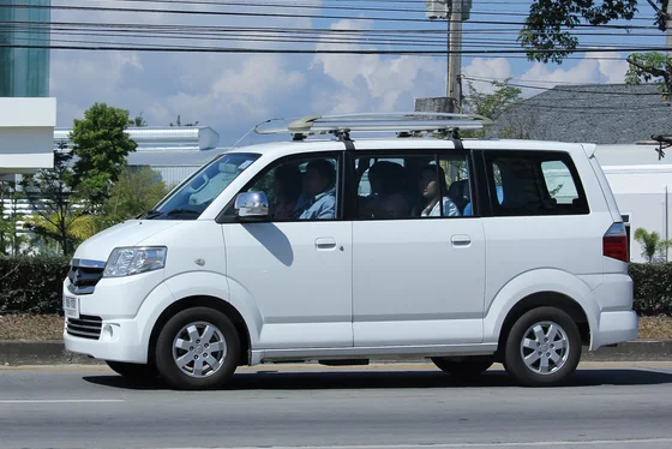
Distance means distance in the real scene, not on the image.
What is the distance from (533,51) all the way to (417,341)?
9808 millimetres

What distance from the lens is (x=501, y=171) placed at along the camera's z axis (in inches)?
393

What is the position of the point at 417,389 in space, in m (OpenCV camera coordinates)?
(0.76, 1.54, 10.09)

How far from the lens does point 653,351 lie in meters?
13.4

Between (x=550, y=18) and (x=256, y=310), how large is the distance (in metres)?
10.4

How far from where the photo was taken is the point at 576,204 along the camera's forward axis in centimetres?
1004

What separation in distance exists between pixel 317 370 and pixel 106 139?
47788 mm

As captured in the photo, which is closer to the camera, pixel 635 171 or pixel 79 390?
pixel 79 390

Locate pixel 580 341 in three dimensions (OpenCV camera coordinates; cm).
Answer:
(225, 108, 996)

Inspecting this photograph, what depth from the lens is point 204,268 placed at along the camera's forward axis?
361 inches

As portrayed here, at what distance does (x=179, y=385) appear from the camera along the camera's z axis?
9286mm

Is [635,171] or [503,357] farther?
[635,171]

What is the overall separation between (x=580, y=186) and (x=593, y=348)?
1.51m

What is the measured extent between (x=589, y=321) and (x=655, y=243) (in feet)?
79.1

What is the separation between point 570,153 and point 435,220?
62.6 inches

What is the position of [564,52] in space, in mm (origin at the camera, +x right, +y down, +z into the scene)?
(3843, -2895, 18152)

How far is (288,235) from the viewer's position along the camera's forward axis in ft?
30.7

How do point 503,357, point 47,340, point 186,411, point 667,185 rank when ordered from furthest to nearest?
1. point 667,185
2. point 47,340
3. point 503,357
4. point 186,411

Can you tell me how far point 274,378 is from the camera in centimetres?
1089

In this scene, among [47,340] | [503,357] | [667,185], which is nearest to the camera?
[503,357]

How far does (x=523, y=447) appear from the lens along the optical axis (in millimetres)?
7216

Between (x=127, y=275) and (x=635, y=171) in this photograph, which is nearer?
(x=127, y=275)

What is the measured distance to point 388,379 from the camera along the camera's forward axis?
10904mm
